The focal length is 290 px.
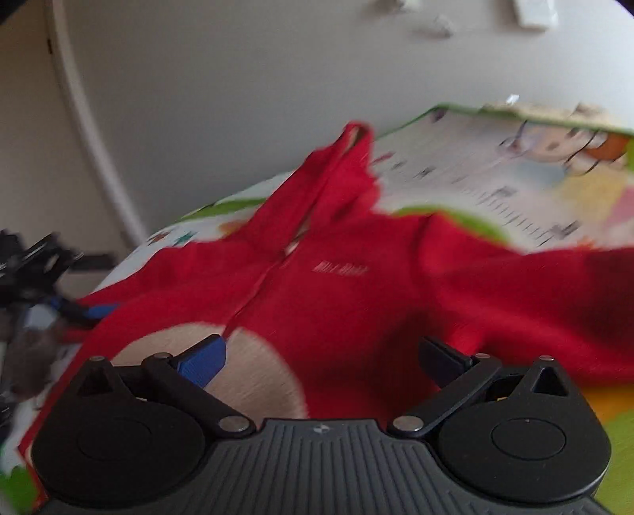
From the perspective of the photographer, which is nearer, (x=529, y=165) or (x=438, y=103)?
(x=529, y=165)

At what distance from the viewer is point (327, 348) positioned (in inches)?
7.30

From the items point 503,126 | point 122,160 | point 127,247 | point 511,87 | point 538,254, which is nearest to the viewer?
point 538,254

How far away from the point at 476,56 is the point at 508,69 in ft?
0.345

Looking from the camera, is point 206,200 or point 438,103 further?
point 206,200

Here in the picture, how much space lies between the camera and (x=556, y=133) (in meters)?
0.358

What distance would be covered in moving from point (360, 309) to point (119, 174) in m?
1.442

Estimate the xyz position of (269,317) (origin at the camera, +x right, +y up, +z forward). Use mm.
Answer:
(-40, -35, 212)

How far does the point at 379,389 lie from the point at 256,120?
3.120ft

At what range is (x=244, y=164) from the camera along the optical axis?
987mm

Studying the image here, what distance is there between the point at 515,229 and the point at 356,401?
25.9 cm

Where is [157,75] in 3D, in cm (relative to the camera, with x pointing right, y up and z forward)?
(-62.4, 73.4, 79.4)

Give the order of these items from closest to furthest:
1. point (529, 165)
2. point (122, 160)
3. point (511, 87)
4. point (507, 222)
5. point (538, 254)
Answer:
point (538, 254), point (507, 222), point (529, 165), point (511, 87), point (122, 160)

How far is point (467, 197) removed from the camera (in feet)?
1.140

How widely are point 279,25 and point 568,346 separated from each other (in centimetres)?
98.7

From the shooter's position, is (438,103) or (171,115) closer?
(438,103)

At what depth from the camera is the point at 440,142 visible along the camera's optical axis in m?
0.581

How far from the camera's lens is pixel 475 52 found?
1.880ft

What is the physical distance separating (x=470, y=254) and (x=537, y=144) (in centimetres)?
36.7

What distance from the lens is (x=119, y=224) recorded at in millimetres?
1203

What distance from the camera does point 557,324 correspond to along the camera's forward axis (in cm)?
14.7

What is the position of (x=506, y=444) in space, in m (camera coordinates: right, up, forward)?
(0.036, -0.035, 0.042)

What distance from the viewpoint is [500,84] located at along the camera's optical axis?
0.608m
